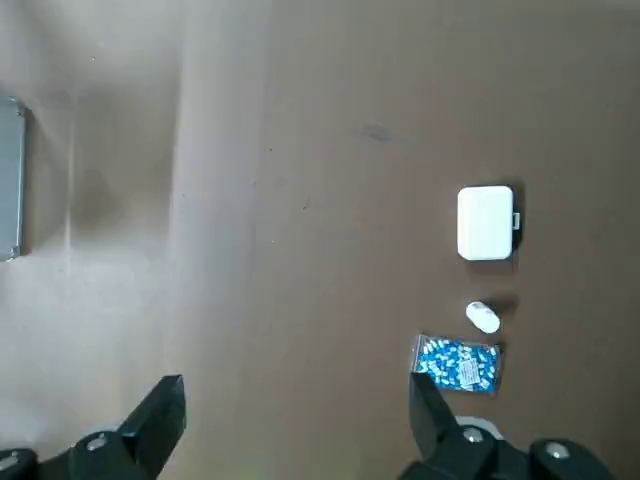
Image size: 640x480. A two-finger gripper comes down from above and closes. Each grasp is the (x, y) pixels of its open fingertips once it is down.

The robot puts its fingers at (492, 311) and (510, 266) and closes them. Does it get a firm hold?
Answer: No

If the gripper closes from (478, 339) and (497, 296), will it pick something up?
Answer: Yes

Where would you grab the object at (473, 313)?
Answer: [[469, 328], [494, 303]]

